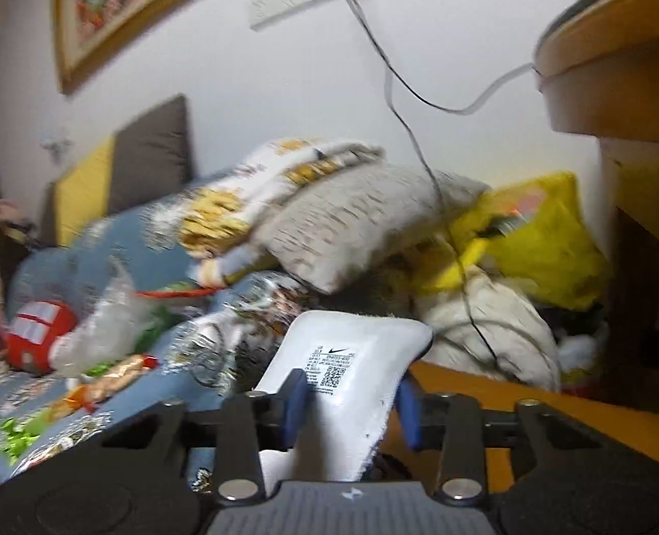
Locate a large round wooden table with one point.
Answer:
[653,64]

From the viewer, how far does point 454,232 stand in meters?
0.73

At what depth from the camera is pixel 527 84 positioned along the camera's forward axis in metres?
0.70

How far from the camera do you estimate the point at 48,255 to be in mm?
1205

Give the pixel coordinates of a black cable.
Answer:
[415, 94]

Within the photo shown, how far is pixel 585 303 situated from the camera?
0.59 metres

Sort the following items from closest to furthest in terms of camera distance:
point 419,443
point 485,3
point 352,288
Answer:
point 419,443, point 352,288, point 485,3

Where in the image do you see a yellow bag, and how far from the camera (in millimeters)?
(541,242), 564 millimeters

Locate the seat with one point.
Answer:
[526,395]

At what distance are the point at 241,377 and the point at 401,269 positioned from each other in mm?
373

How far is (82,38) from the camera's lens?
3.603ft

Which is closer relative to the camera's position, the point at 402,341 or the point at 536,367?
the point at 402,341

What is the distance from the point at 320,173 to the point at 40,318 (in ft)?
3.34

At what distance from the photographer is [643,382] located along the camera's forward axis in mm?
691

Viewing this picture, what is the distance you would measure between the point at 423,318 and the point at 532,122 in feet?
1.68

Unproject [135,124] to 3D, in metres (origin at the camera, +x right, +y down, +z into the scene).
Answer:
(-0.641, -0.478, 1.078)

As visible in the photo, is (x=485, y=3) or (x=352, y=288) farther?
(x=485, y=3)

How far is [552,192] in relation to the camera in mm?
643

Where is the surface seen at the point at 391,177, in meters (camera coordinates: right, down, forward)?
(0.098, -0.144, 0.591)

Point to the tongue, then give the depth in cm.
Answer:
(347, 365), 13.8 cm

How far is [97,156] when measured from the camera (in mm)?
1161

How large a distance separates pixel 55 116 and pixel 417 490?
1949 millimetres
